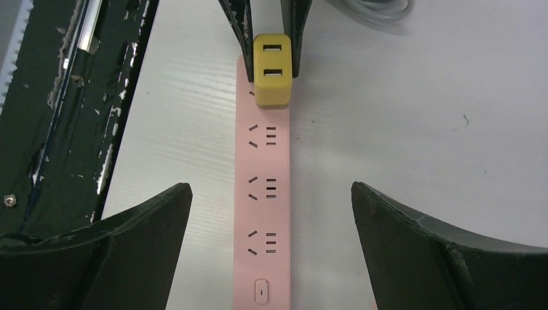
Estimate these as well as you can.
Estimate the plug's real width, not how big it looks in the image. [inches] No need to be exact. Answer in a sentence. Answer: Width-wise, the plug comes in at 1 inch.
Which object has the greater depth, the strip or the plug? Answer in a sentence. Answer: Ranking the strip and the plug by depth, the farther comes out as the strip.
